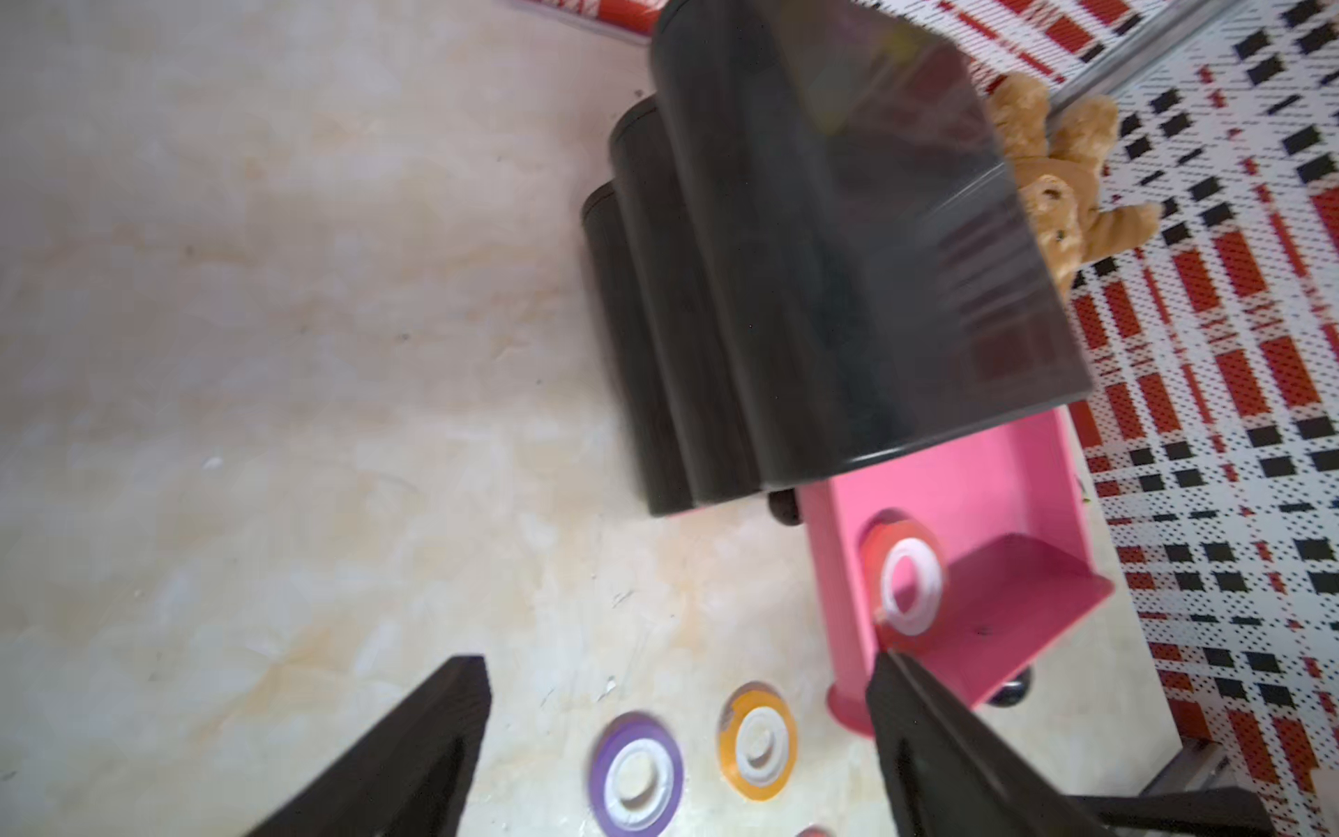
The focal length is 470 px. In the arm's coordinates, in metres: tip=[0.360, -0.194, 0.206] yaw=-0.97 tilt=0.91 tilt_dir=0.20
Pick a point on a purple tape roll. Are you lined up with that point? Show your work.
Purple tape roll: at (639, 734)
Going straight down, the gripper lands at: (518, 626)
Offset right in the picture ≈ 0.070 m
Offset up in the picture ≈ -0.054 m
Picture right, in the arm's axes = (cos(yaw), sin(yaw)) = (cos(-0.97), sin(-0.97)) = (0.565, -0.825)
Picture up, in the arm's axes = (-sin(yaw), cos(yaw)) = (0.825, 0.565)
Move = offset right × picture right + offset up × picture up = 0.070 × (0.565, -0.825) + (-0.054) × (0.825, 0.565) = (-0.005, -0.088) m
Goal = tip + move = (0.360, -0.194) + (-0.005, -0.088) = (0.355, -0.282) m
Length of the move = √((-0.005)² + (-0.088)²) = 0.088 m
Lined up (within 0.02 m)? 0.088 ≥ 0.02, so no
